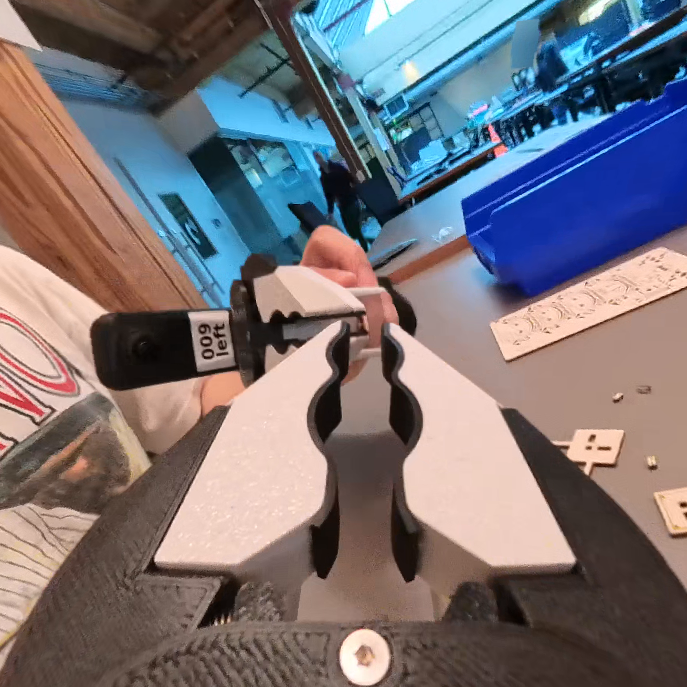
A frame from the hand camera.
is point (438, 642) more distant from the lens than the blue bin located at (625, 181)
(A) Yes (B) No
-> B
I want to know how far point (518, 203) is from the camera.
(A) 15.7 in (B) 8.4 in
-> A
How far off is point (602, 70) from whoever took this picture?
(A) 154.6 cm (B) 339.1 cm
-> B
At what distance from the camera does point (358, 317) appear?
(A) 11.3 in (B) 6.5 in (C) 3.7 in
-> B
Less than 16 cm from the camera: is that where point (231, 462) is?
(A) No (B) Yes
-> B
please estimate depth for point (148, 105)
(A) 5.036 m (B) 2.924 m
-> A
